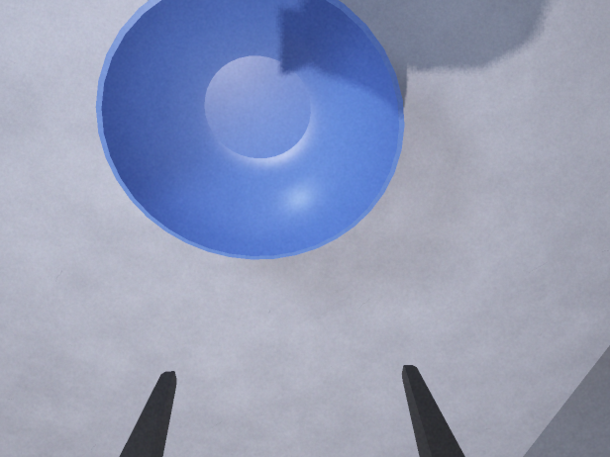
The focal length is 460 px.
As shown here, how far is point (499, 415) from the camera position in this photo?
519mm

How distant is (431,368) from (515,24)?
32.7 cm

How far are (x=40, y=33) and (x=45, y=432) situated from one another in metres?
0.441

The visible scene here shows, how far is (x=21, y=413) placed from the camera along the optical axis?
491mm

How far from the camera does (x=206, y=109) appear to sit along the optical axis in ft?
0.989

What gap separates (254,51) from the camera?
28.1 cm

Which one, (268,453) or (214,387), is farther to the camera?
(268,453)

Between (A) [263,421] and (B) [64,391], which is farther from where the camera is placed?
(A) [263,421]

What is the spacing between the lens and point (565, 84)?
30.3cm

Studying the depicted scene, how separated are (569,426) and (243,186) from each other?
213.9cm

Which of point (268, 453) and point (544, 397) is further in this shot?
point (268, 453)

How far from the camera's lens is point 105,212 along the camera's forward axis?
0.349 metres

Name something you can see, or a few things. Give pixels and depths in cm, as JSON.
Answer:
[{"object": "bowl", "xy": [250, 119], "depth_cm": 30.6}]

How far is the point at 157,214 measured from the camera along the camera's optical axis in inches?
11.53

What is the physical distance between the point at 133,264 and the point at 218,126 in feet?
0.486

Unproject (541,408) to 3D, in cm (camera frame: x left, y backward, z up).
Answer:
(-26.4, -51.3, -20.1)

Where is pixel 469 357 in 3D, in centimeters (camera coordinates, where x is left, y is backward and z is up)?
(-16.5, -46.0, -13.0)

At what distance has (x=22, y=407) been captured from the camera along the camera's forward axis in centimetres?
48.4
